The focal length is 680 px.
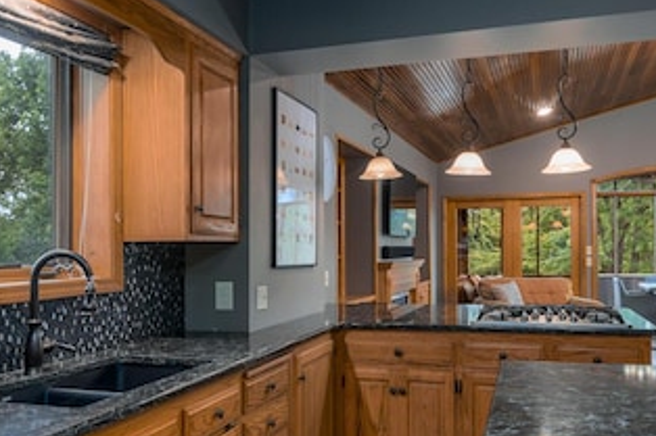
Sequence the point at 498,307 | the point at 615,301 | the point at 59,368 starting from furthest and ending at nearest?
the point at 615,301
the point at 498,307
the point at 59,368

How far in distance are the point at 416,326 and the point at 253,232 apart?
93 centimetres

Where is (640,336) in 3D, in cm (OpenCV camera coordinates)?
(147, 56, 317)

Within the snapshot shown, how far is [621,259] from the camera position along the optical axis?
8638 mm

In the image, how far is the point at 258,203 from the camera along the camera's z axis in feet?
10.9

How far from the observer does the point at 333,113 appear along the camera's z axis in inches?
192

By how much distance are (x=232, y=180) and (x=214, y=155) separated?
0.21 m

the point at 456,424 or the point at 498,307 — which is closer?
the point at 456,424

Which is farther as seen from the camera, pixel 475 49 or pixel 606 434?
pixel 475 49

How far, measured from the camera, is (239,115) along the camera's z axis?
3.20m

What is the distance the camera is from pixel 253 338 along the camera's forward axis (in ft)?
9.48

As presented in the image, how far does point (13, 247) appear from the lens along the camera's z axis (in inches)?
91.0

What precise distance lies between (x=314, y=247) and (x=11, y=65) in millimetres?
2113

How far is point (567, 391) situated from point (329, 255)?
3152mm

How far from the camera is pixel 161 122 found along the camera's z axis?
270cm

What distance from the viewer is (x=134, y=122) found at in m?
2.73

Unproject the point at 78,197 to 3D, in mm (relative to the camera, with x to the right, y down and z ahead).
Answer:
(-969, -79, 2626)

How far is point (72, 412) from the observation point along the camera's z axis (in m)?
1.57

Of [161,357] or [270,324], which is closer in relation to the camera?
[161,357]

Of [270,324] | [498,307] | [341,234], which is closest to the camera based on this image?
[270,324]

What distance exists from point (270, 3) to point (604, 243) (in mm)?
6781

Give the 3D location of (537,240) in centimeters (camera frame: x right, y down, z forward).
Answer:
(273, 30, 878)

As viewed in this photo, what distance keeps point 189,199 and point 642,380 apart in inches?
67.6
